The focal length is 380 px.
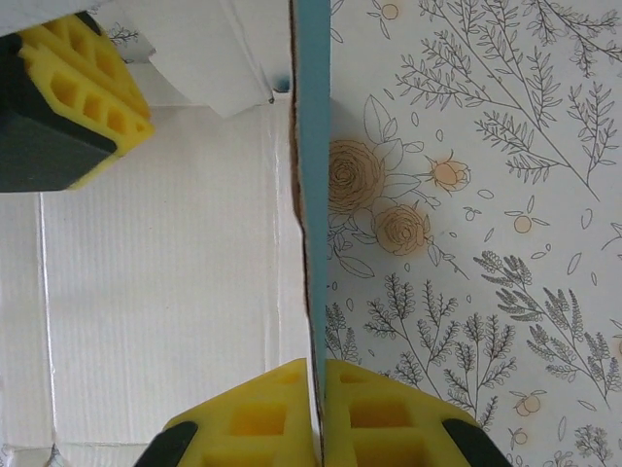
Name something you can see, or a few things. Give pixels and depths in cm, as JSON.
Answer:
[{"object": "off-white floor", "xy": [165, 272], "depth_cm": 20.9}]

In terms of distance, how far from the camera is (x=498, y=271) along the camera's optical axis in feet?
0.668

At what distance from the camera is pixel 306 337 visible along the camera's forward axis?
0.684 ft

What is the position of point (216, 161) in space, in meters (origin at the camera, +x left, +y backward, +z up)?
(0.053, -0.205, 0.039)

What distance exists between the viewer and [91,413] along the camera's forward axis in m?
0.216

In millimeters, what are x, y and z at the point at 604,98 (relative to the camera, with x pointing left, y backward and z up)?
(-152, -196, 70)

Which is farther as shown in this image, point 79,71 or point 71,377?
point 71,377

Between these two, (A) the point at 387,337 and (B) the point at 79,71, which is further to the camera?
(A) the point at 387,337

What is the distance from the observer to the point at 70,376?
0.706 feet

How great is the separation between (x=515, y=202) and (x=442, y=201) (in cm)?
3.9

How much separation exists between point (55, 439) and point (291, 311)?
0.157 meters

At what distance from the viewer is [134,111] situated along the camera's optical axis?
0.150m

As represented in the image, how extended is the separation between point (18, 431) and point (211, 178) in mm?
186

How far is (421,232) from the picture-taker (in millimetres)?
204

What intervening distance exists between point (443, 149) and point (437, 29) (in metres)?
0.062

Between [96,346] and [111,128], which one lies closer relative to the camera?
[111,128]

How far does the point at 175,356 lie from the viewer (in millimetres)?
212

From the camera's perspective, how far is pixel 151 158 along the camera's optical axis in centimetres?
20.6
